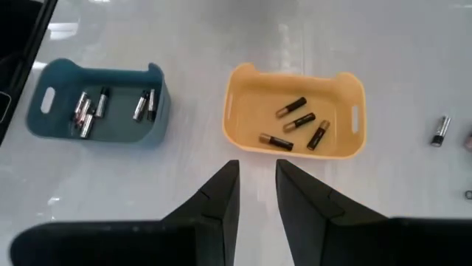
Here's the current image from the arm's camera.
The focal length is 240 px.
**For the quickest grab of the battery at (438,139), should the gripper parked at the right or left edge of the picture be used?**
right

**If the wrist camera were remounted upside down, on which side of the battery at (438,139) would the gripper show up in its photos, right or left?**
right

